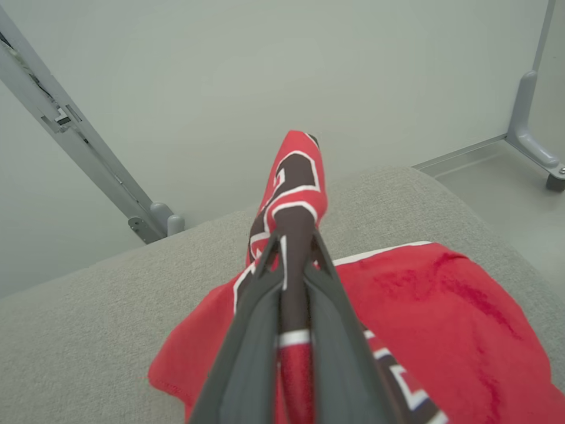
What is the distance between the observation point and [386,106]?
0.656 meters

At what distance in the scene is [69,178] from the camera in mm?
610

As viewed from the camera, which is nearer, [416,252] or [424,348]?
[424,348]

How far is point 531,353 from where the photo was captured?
16.9cm

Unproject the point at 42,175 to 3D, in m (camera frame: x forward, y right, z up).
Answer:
(0.593, -0.503, 0.077)

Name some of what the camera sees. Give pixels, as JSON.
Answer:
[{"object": "garment", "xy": [292, 182]}]

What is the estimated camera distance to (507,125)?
75.3 centimetres

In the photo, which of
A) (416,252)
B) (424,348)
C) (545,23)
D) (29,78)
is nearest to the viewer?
(424,348)

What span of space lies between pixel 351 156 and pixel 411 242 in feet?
1.555

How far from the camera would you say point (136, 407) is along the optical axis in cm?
23.2

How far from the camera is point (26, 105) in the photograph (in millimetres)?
510

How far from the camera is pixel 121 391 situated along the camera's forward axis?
0.804 ft

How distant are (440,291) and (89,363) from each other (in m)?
0.322

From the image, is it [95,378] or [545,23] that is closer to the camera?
[95,378]

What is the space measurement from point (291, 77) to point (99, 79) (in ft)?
1.169

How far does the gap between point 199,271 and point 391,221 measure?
21.9 centimetres

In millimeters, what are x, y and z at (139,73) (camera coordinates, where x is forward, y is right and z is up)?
(523, -262, 252)

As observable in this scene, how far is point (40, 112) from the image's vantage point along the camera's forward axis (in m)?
0.523
